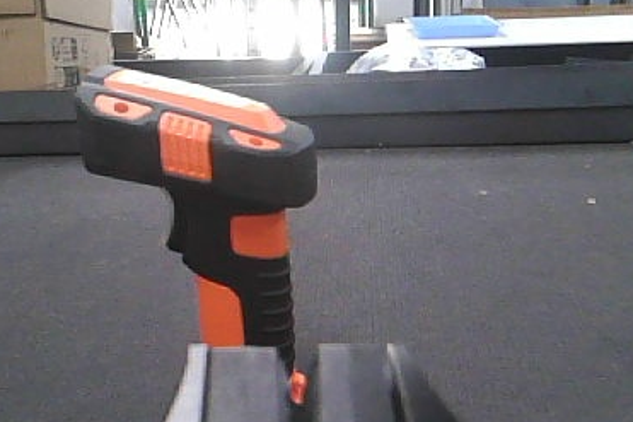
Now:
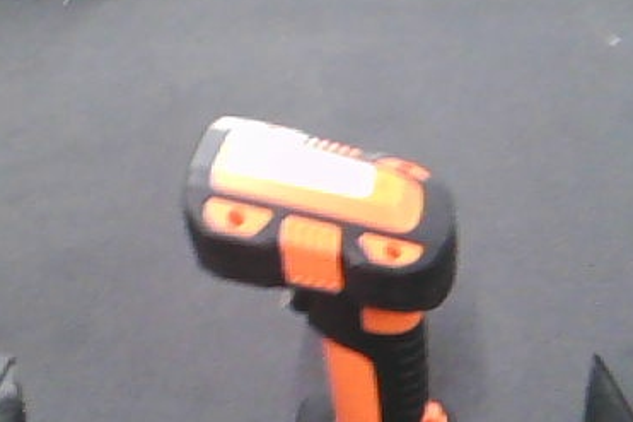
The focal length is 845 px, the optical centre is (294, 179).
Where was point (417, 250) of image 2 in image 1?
[277, 144]
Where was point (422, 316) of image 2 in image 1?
[286, 250]
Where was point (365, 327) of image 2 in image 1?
[234, 248]
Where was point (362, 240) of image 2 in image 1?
[230, 132]
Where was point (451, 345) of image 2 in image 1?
hidden
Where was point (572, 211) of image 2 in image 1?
[443, 290]
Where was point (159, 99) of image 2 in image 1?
[66, 226]
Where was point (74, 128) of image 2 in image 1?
out of view
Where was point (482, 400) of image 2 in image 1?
hidden
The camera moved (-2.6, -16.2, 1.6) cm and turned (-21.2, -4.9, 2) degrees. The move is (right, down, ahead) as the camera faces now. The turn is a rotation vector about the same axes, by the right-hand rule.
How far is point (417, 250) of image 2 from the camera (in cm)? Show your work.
In image 1: (277, 144)
Lens distortion: small
Without the rotation = (277, 144) rotated by (21.2, 4.9, -2) degrees = (345, -191)
Disparity in y = -191 − 250 = -441 px
Pixels from centre = -191 − 179 = -370 px
Depth = (focal length × move down − pixels from centre × move ahead) / disparity = (845 × (-16.2) − (-370) × 1.6) / (-441) = (-13689 − (-592)) / (-441) = -13097 / (-441) = 29.7 cm
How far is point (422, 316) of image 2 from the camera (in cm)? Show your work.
In image 1: (286, 250)
Lens distortion: small
Without the rotation = (286, 250) rotated by (21.2, 4.9, -2) degrees = (357, -71)
Disparity in y = -71 − 316 = -387 px
Pixels from centre = -71 − 179 = -250 px
Depth = (focal length × move down − pixels from centre × move ahead) / disparity = (845 × (-16.2) − (-250) × 1.6) / (-387) = (-13689 − (-400)) / (-387) = -13289 / (-387) = 34.3 cm
